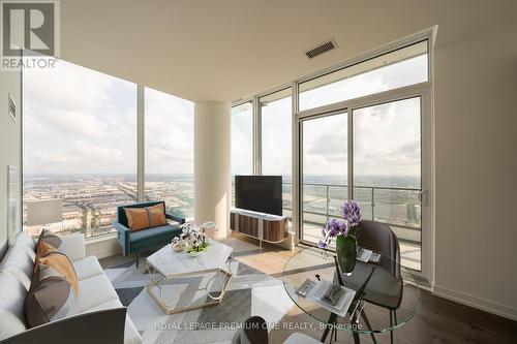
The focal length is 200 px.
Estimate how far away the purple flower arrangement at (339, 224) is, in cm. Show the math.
Edges: (359, 205), (319, 247)
Real span ~ 38.8 cm
Span in the image = sqrt((359 - 319)**2 + (247 - 205)**2) = 58 px
Depth = focal length * real span / span in the image = 200 * 38.8 / 58 = 133.8 cm
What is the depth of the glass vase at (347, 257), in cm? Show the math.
Edges: (346, 235), (346, 274)
Real span ~ 26.8 cm
Span in the image = 274 - 235 = 39 px
Depth = focal length * real span / span in the image = 200 * 26.8 / 39 = 137.4 cm
